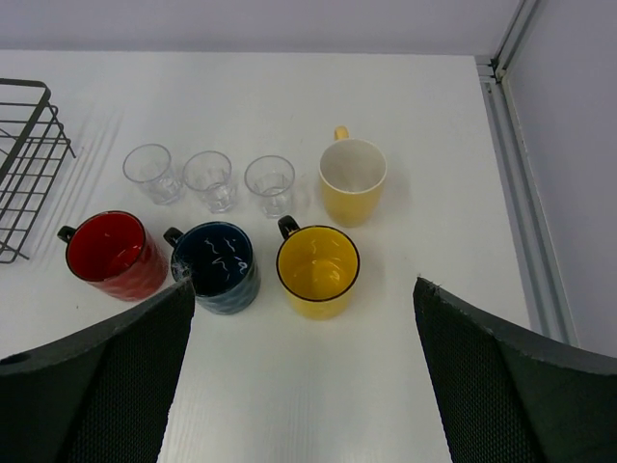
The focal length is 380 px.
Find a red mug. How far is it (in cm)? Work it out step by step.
Position in the image: (114, 255)
Edges: (99, 214), (130, 300)
Apparent size = sqrt((130 - 99)^2 + (300 - 214)^2) = 91 px
Actual size: about 10.7 cm
Depth = focal length * actual size / apparent size = 380 * 10.7 / 91 = 44.7 cm
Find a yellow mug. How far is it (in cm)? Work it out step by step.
Position in the image: (352, 166)
Edges: (330, 215), (370, 142)
Apparent size = sqrt((370 - 330)^2 + (215 - 142)^2) = 83 px
Actual size: about 10.4 cm
Depth = focal length * actual size / apparent size = 380 * 10.4 / 83 = 47.6 cm
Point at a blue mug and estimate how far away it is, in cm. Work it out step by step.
Position in the image: (213, 255)
Edges: (205, 224), (224, 314)
Apparent size = sqrt((224 - 205)^2 + (314 - 224)^2) = 92 px
Actual size: about 10.6 cm
Depth = focal length * actual size / apparent size = 380 * 10.6 / 92 = 43.8 cm
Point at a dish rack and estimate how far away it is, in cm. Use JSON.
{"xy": [35, 145], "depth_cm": 59.6}
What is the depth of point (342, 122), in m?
0.60
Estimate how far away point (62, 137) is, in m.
0.60
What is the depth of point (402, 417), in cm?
40.2
